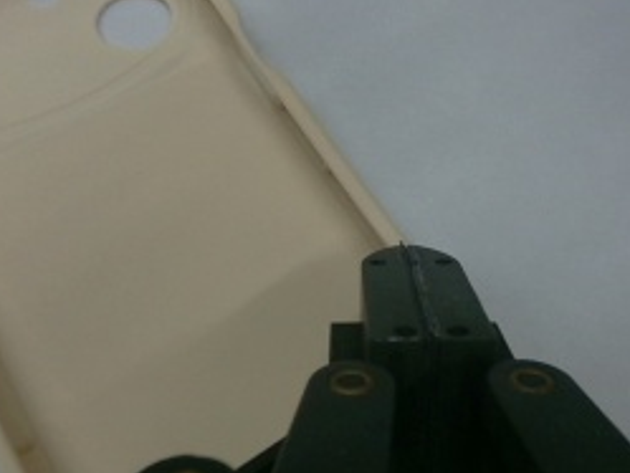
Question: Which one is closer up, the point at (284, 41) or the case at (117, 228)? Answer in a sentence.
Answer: From the camera's viewpoint, the closer of the point at (284, 41) and the case at (117, 228) is the case at (117, 228).

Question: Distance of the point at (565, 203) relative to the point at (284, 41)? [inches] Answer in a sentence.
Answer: From the point at (284, 41) to the point at (565, 203) it is 3 inches.

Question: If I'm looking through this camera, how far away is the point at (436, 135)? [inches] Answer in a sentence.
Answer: From the viewpoint of this photo, the point at (436, 135) is 5 inches away.

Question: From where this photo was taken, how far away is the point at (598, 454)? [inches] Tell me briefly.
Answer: The point at (598, 454) is at a depth of 2 inches.

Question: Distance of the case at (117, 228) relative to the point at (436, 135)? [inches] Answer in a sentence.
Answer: Measured in 3D, the distance from the point at (436, 135) to the case at (117, 228) is 3 inches.

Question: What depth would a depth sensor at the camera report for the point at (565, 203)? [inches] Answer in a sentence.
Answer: Measured from the camera, the point at (565, 203) is 5 inches away.

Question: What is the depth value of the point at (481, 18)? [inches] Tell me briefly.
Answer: The point at (481, 18) sits 6 inches from the camera.

